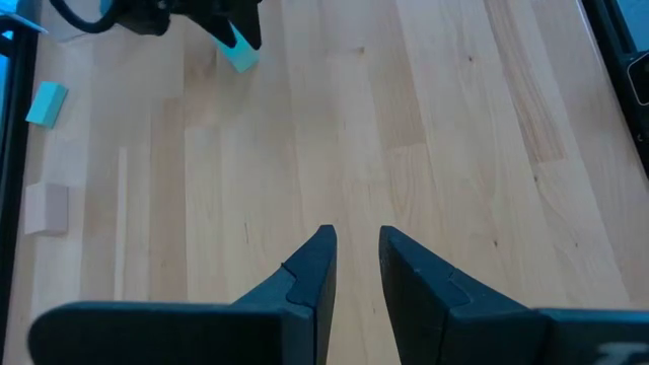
How far is the spot at pixel (75, 221) from the spot at pixel (429, 349), in cm? Answer in a sentence. I'd say 47.8 cm.
how far apart the spot at pixel (583, 268) and the spot at pixel (235, 51)
I need it in cm. Tell me briefly. Approximately 42.8 cm.
How far is the spot at pixel (583, 268) from where the picture was taken, in cm? Answer in a sentence. I'd say 29.4 cm.
Tell me the distance from the viewpoint to the spot at pixel (113, 40). I need it in cm. Answer in a sentence. It's roughly 46.3 cm from the lens.
Let me know the depth of the spot at pixel (3, 166). I need it in cm. Answer in a sentence. The depth is 42.8 cm.
Which is the closer of the two, the spot at pixel (235, 51) or the spot at pixel (429, 349)? Tell me briefly. Going with the spot at pixel (429, 349).
How far is the spot at pixel (113, 40) located from the spot at pixel (435, 153), in cm? Tell me briefly. Approximately 46.9 cm.
